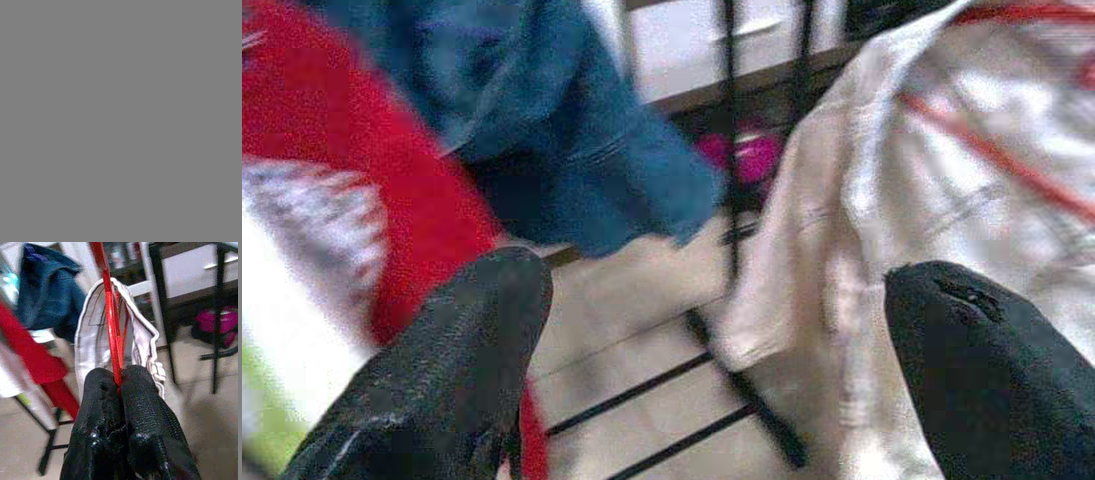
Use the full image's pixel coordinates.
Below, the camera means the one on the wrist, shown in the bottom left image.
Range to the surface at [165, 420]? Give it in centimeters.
6.3

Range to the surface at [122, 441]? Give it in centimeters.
6.2

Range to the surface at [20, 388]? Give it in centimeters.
63.7

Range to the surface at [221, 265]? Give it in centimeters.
68.5

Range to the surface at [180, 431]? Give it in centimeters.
6.4

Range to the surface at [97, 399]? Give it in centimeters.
6.8

